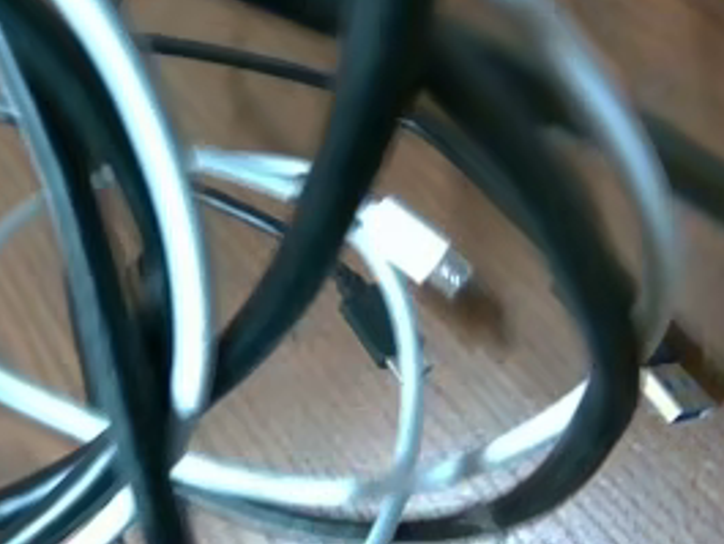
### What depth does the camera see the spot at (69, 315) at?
0.286 m

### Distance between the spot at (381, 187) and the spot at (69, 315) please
0.117 m

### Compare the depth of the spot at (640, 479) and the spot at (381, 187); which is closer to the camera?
The spot at (640, 479)

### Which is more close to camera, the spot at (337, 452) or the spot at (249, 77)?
The spot at (337, 452)

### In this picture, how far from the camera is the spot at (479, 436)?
0.213 m

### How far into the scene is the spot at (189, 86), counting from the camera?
0.280 m

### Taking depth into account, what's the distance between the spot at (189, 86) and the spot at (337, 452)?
0.127 m

